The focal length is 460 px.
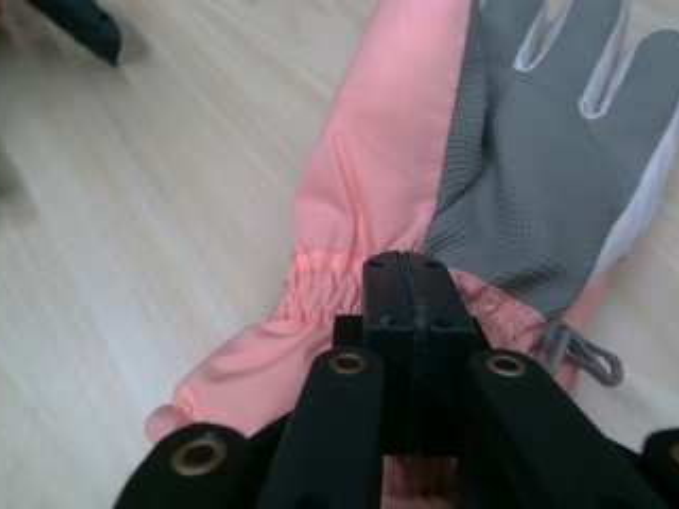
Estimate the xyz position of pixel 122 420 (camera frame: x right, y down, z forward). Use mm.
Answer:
(-66, 51, 143)

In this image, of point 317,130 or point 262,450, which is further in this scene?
point 317,130

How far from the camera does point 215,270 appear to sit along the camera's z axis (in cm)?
16.2

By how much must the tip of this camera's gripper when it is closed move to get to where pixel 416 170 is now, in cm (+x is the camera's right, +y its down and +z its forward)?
(1.1, -3.2, 2.8)

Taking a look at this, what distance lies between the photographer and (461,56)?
0.147 m

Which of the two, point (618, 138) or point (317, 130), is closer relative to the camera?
point (618, 138)

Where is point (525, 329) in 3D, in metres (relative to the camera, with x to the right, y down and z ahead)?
(0.046, 0.019, 0.113)

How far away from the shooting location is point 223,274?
6.35 inches

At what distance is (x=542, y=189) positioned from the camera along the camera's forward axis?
13.2 cm

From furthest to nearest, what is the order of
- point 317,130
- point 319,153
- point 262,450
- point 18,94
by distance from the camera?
point 18,94
point 317,130
point 319,153
point 262,450

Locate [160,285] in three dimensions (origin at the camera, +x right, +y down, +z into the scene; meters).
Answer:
(-0.062, 0.011, 0.162)

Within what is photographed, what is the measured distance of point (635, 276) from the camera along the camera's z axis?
0.147m

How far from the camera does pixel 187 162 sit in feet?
0.608

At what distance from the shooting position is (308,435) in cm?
5.6

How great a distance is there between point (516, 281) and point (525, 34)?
113mm

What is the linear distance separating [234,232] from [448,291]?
10.1cm

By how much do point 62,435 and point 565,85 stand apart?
207 mm

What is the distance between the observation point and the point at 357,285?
12.8 cm

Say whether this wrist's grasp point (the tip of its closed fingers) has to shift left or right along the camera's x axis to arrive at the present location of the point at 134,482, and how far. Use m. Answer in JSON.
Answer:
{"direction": "left", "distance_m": 0.035}

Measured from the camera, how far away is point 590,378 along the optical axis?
0.127m

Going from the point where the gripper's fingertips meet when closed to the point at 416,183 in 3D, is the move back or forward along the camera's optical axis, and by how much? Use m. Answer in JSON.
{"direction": "forward", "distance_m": 0.027}

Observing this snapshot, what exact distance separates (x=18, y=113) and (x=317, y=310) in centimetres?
17.9

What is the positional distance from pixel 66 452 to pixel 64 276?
61 mm

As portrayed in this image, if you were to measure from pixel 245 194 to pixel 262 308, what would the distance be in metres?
0.047

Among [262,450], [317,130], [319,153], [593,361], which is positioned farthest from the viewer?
[317,130]

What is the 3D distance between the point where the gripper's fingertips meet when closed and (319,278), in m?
0.026

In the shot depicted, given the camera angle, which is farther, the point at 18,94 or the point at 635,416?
the point at 18,94
